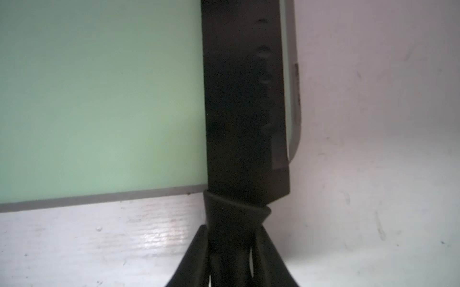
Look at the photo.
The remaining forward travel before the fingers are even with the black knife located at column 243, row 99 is 1.9 centimeters.
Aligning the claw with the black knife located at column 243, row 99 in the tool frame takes 0.7 centimeters right and 7.0 centimeters up.
